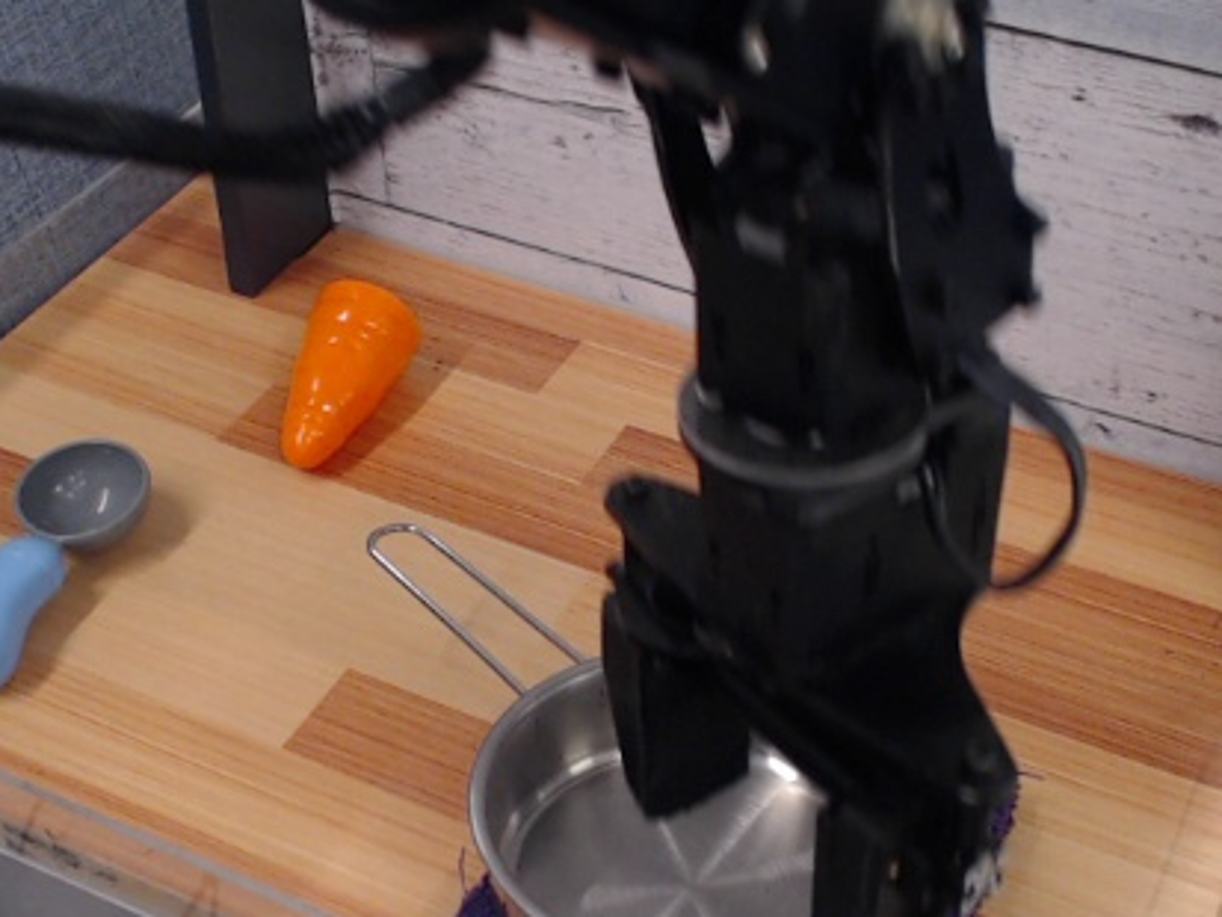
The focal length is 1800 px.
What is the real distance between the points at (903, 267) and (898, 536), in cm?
5.9
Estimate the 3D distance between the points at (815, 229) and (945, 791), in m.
0.095
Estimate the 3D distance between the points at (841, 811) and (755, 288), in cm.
9.0
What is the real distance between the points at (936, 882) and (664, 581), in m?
0.078
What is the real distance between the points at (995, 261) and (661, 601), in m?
0.099
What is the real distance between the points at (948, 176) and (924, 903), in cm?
13.7
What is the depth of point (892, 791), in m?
0.297
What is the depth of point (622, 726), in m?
0.356
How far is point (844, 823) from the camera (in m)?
0.296
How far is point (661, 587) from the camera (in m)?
0.336
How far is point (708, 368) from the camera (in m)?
0.278
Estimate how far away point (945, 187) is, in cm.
26.3
